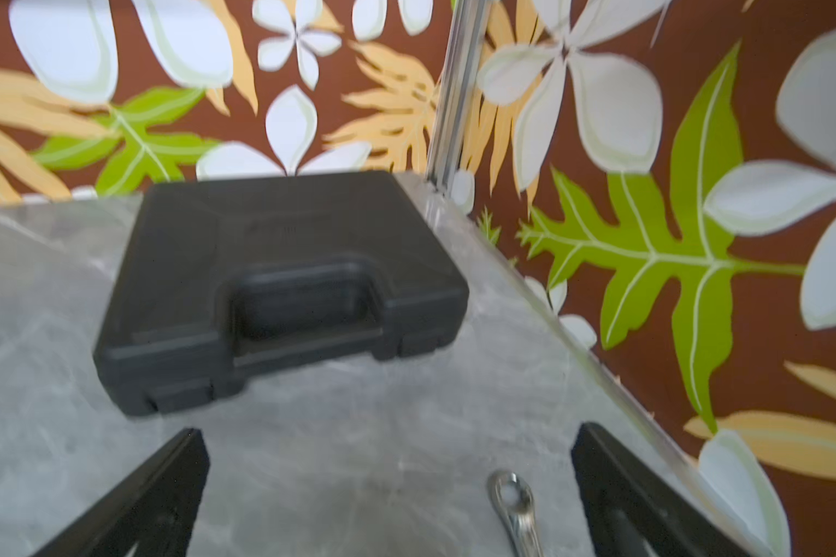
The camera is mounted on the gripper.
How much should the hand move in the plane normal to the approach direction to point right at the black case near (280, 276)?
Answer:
7.0 cm to the left, 4.5 cm down
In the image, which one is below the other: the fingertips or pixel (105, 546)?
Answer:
pixel (105, 546)
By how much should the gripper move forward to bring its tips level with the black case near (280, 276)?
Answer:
15.0 cm
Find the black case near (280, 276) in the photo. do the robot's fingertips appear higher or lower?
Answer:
lower
